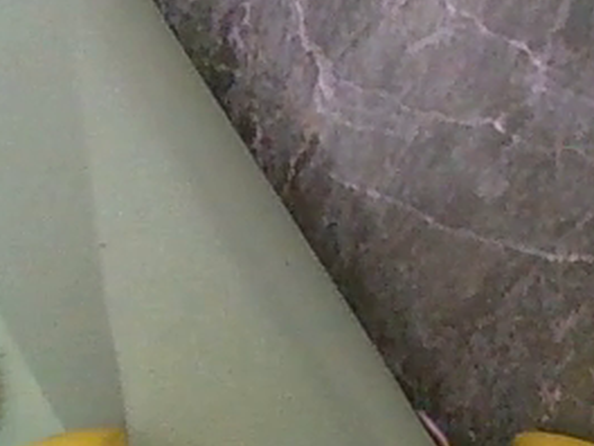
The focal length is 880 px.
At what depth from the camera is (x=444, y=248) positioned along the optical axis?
0.306 feet

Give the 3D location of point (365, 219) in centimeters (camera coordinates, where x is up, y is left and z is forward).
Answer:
(0.0, -0.7, 9.6)

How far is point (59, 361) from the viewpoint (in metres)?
0.097

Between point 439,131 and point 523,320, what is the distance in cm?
2.1

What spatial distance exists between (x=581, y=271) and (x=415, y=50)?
2.8cm

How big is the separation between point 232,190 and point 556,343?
3.6 cm

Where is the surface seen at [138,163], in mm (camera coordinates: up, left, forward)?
(6, 16, 89)

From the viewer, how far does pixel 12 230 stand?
96mm

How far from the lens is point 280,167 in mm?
98

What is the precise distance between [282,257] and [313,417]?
0.62 inches

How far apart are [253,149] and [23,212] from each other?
26mm

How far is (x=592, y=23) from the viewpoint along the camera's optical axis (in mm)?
83

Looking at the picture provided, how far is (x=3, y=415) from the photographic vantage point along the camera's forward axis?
0.102m

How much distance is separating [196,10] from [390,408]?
48 millimetres

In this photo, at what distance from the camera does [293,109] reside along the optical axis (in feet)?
0.316

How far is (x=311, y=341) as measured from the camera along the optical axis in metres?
0.087

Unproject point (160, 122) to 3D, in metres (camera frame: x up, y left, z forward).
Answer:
(0.010, 0.014, 0.088)

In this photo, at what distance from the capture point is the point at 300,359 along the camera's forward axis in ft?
0.284
